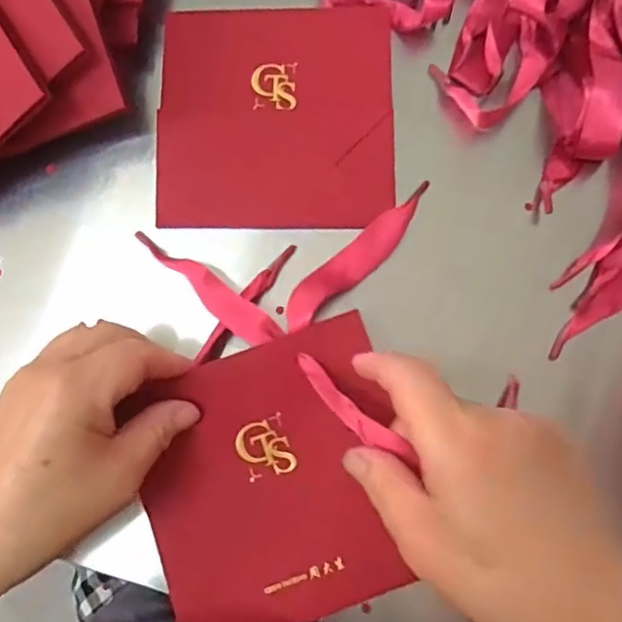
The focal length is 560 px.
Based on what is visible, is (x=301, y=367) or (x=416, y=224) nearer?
(x=301, y=367)

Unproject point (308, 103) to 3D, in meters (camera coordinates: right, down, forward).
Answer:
(-0.002, -0.126, 0.337)

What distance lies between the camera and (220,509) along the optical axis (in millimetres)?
291

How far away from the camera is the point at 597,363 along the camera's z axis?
1.682ft

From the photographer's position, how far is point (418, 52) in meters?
0.364

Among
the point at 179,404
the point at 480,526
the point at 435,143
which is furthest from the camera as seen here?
the point at 435,143

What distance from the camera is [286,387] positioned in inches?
11.54

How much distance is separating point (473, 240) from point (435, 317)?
0.077 m

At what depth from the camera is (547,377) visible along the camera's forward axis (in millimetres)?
520

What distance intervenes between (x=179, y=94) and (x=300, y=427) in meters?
0.208

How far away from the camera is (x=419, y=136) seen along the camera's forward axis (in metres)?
0.461

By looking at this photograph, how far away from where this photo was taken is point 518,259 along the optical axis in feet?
1.644

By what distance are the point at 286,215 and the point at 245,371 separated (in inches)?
3.72

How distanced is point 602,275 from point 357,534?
196 millimetres

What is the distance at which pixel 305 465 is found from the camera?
0.967 ft

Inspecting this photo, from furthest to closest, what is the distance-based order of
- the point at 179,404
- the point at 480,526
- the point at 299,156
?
1. the point at 299,156
2. the point at 179,404
3. the point at 480,526

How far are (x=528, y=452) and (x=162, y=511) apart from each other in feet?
0.604

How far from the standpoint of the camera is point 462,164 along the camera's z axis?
47.5 cm

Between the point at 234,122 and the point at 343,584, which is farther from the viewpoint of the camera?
the point at 234,122

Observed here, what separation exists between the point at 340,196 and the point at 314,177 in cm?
1.9

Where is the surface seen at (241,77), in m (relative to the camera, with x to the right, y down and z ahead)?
(-0.042, -0.142, 0.336)

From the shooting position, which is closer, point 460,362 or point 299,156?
point 299,156

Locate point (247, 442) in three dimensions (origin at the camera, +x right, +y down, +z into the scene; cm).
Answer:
(-3.3, 6.9, 29.2)
